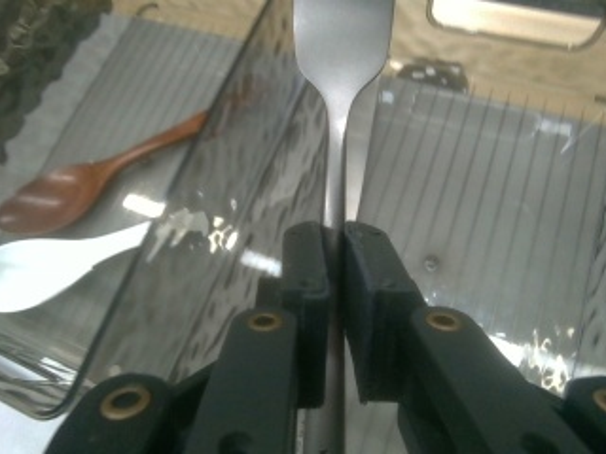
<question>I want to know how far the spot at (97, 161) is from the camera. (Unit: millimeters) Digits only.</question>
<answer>253</answer>
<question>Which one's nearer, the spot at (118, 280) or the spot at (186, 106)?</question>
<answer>spot at (118, 280)</answer>
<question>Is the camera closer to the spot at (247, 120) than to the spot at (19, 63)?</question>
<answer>yes</answer>
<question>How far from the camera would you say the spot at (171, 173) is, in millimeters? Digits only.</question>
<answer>259</answer>
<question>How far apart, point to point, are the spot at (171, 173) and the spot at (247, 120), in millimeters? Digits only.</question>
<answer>75</answer>
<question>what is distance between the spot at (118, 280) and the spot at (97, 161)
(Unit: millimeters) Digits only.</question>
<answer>76</answer>
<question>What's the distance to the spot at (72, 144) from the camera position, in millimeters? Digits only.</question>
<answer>278</answer>
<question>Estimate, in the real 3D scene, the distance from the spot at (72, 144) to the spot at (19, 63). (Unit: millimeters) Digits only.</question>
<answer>65</answer>
